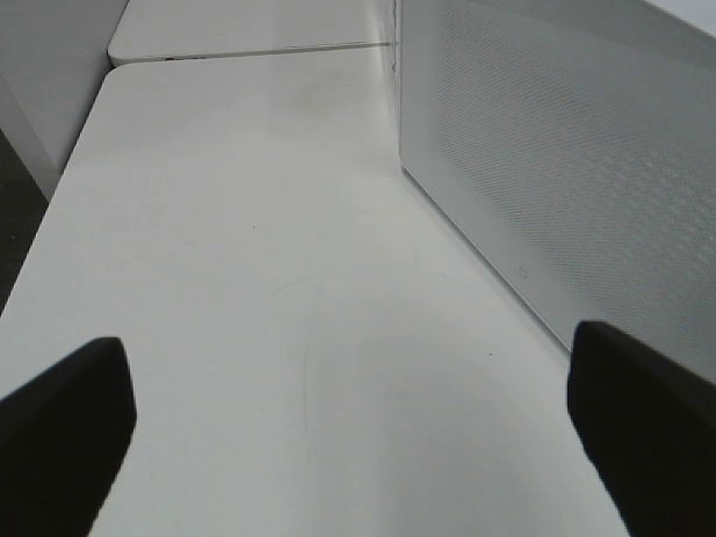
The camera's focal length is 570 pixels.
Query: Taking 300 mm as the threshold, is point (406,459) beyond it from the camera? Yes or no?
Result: Yes.
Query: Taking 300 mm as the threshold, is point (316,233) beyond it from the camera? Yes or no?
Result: Yes.
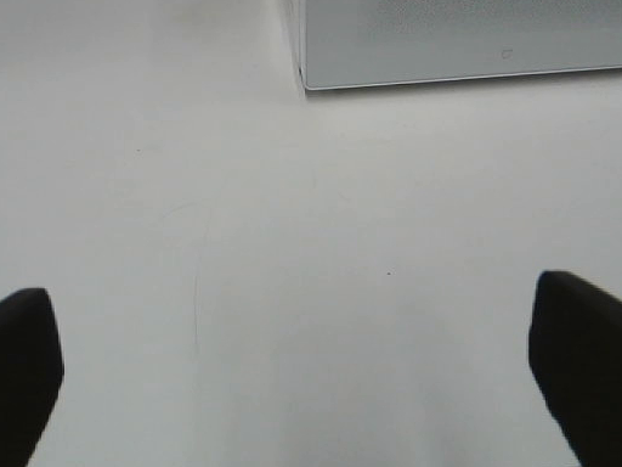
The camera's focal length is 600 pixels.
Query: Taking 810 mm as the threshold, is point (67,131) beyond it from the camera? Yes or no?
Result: No.
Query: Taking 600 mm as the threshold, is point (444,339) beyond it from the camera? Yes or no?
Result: No.
